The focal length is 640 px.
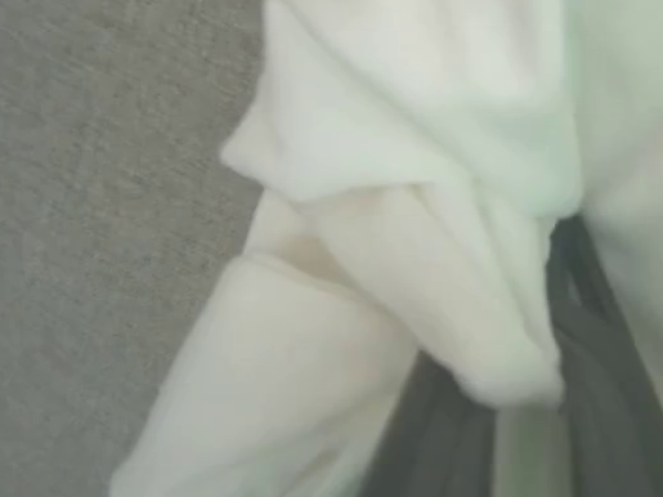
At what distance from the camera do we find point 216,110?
0.413 feet

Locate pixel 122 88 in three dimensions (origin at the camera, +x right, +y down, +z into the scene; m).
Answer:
(-0.040, -0.032, 0.135)

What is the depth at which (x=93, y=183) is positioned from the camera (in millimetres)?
144

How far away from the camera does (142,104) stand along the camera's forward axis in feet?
0.441

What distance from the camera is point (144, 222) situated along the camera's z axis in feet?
0.456

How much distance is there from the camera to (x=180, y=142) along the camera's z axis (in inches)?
5.18

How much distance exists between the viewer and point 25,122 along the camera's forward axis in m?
0.149

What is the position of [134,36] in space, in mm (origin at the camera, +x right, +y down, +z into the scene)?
(-37, -41, 131)

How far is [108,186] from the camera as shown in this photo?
14.2cm

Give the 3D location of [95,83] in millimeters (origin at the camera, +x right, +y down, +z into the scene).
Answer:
(-46, -33, 138)

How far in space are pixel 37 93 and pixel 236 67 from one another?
0.159 ft

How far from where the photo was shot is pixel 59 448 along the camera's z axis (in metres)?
0.167

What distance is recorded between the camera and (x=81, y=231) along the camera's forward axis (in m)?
0.147
